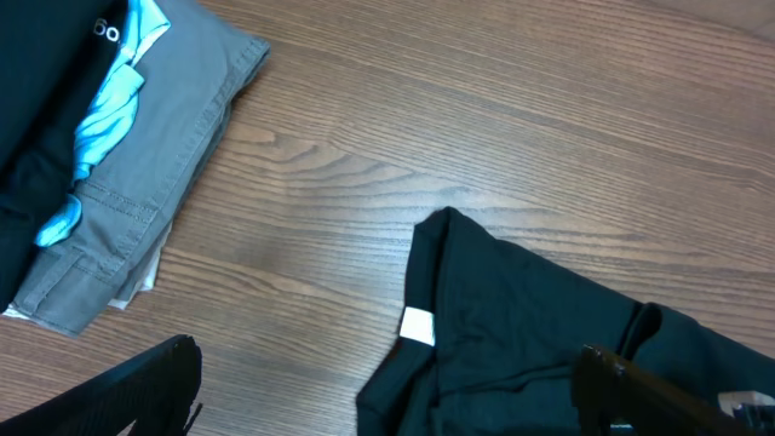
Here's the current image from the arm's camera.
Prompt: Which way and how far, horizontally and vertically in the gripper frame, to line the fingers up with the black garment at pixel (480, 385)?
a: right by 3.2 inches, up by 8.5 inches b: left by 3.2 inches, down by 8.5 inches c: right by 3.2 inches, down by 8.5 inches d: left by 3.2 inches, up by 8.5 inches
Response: c

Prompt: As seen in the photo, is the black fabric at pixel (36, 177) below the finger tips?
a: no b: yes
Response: a

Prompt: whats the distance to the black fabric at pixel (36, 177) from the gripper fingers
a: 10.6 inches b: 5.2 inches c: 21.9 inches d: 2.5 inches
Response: a

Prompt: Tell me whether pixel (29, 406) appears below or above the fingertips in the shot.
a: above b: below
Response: b

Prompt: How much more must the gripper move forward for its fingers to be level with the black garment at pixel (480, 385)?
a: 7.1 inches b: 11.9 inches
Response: a

